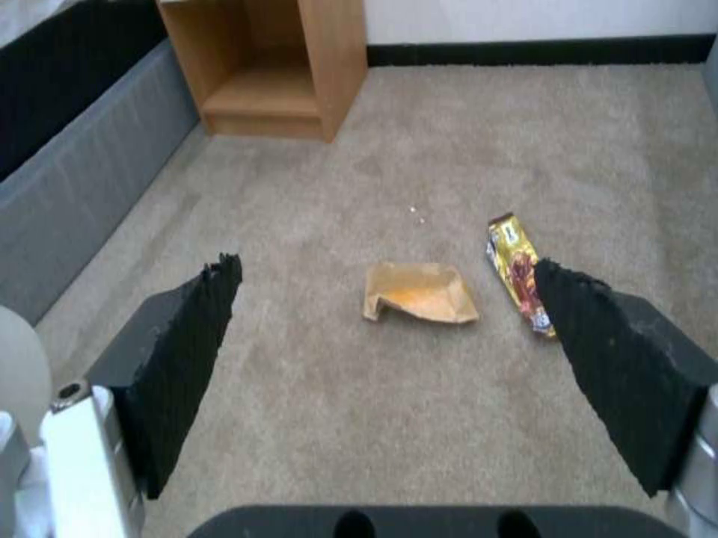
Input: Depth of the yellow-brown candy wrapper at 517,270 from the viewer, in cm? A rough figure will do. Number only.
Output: 60
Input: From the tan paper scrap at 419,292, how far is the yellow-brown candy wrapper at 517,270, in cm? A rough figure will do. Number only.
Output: 18
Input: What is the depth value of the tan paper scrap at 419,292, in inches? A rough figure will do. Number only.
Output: 22
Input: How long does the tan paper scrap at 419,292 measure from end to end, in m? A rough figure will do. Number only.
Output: 0.16
